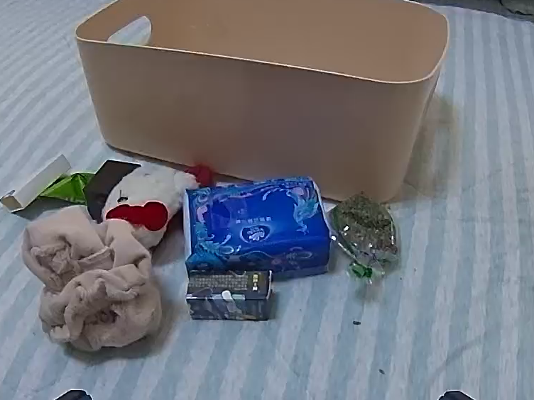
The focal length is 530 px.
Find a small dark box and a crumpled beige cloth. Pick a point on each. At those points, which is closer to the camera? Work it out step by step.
Small dark box: pixel (230, 296), depth ≈ 32.6 cm
Crumpled beige cloth: pixel (95, 284), depth ≈ 28.9 cm
Depths: 28.9 < 32.6
Answer: crumpled beige cloth
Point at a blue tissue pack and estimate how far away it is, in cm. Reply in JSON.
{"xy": [255, 227], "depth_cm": 34.5}
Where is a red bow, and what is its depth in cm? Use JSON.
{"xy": [150, 217], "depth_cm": 34.7}
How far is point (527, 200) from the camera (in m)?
0.416
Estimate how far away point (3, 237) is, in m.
0.388
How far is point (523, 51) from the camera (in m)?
0.621
